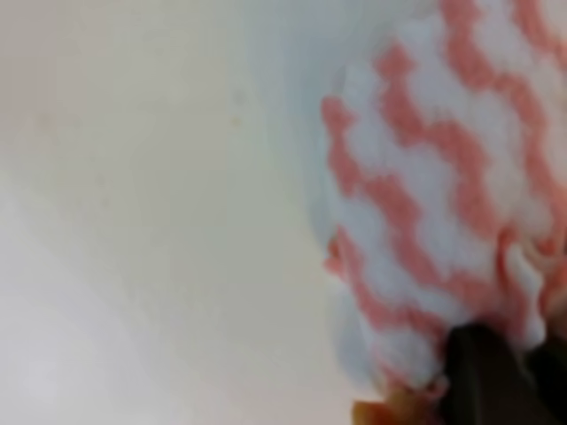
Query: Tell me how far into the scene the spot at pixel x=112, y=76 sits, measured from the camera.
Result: 129 mm
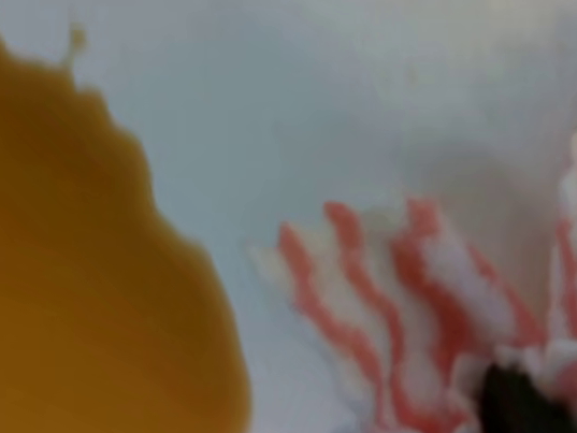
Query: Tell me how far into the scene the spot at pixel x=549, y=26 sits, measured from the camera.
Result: 135 mm
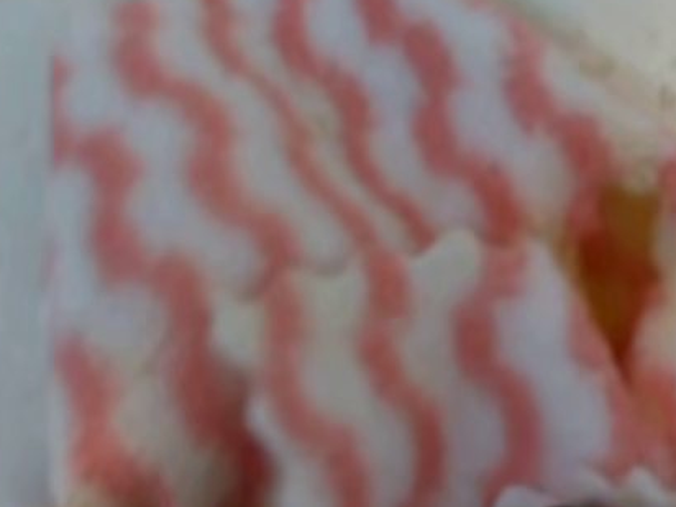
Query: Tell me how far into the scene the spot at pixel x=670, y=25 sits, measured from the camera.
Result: 177 mm
